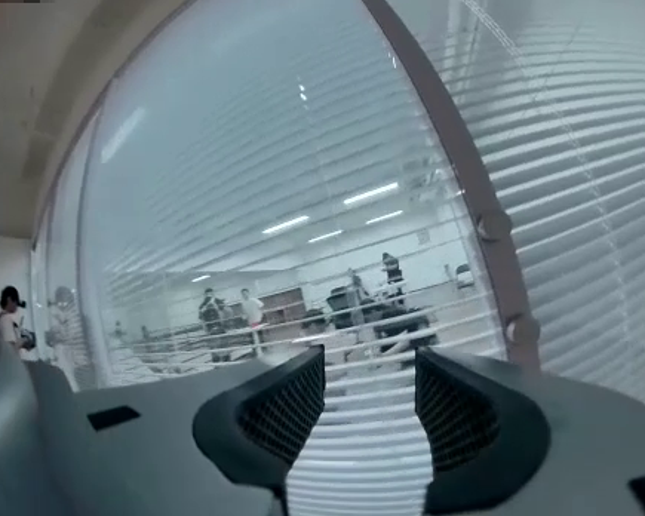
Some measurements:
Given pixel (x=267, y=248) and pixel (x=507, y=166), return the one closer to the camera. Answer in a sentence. Depth-wise, of pixel (x=267, y=248) and pixel (x=507, y=166), the nearer is pixel (x=507, y=166).
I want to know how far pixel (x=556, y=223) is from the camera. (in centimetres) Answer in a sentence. The distance between the lens and pixel (x=556, y=223) is 17.3 centimetres.
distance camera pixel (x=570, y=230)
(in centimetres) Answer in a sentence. From where the picture was taken, pixel (x=570, y=230) is about 16.5 centimetres away.
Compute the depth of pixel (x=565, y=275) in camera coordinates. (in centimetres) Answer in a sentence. The camera depth at pixel (x=565, y=275) is 16.9 centimetres.
